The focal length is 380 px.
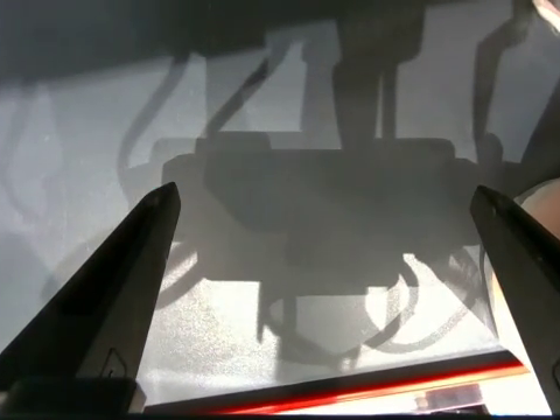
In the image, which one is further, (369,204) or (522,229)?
(369,204)

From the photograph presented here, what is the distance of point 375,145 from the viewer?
0.14m

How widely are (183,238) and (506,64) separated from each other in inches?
5.08

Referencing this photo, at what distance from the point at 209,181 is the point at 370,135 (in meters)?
0.06

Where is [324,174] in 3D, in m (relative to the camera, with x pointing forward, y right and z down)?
(0.138, 0.016, -0.013)

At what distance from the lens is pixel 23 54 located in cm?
13.5

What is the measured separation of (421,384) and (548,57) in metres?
0.13

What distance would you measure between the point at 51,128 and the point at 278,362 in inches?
4.68

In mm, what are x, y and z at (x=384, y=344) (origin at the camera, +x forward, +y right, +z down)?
(149, 41, 53)

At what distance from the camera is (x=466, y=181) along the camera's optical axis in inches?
5.38

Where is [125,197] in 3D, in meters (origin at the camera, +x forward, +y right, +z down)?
(0.142, -0.055, -0.004)

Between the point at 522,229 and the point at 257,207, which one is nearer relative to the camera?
the point at 522,229

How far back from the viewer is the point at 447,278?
0.14 meters

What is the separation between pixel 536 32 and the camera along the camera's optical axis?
12.7cm

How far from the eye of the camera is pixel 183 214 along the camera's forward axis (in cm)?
14.2

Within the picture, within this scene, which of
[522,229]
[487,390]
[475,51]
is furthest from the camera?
[487,390]

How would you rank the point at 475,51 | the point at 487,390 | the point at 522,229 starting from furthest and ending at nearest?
the point at 487,390 → the point at 475,51 → the point at 522,229

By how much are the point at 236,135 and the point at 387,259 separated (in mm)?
72

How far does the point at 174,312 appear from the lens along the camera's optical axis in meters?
0.15

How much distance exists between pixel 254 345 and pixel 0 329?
0.10 metres

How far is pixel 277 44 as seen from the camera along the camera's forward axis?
13.1 centimetres

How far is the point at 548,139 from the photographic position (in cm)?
13.3

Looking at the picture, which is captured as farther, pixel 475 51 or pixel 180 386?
pixel 180 386
